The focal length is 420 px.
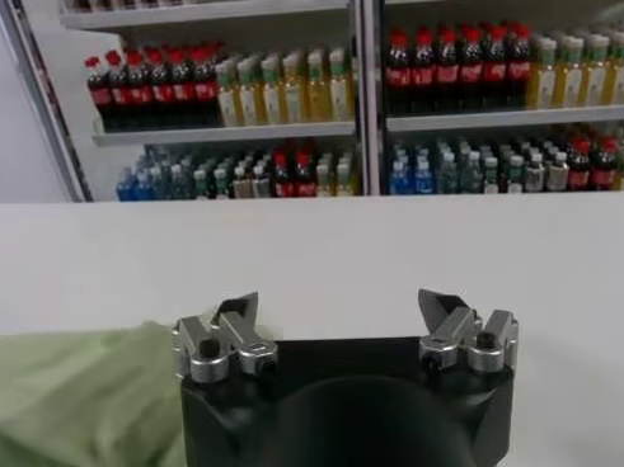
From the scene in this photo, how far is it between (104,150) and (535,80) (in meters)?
1.60

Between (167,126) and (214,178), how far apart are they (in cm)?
22.5

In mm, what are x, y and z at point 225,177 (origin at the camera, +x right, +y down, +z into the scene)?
(-292, -193, 1478)

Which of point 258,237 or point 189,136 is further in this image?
point 189,136

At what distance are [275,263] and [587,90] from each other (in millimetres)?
1209

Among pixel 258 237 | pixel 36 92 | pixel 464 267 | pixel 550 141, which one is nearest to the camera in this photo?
pixel 464 267

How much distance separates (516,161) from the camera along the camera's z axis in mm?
1278

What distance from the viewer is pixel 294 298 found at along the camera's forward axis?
38.3cm

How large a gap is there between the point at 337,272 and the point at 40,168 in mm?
2419

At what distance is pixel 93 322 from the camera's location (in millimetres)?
384

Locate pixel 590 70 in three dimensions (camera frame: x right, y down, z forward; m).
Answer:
(0.801, -0.471, 1.145)

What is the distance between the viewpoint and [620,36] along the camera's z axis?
1128 mm

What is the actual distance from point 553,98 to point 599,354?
1.17 meters

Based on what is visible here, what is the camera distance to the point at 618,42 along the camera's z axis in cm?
111.4

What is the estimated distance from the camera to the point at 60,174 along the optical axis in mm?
2322

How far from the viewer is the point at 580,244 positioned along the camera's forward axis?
0.41 meters

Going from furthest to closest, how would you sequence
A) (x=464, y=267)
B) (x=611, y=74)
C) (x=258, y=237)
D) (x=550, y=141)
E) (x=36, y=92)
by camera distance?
(x=36, y=92) > (x=550, y=141) > (x=611, y=74) > (x=258, y=237) > (x=464, y=267)

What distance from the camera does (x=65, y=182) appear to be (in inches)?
91.96

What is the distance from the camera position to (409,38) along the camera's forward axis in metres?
1.33

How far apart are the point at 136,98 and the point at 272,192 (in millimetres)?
523

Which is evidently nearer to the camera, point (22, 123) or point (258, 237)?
point (258, 237)

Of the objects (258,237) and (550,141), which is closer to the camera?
(258,237)

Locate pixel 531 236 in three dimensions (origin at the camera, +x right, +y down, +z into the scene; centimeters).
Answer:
(23.5, 0.3, 43.1)
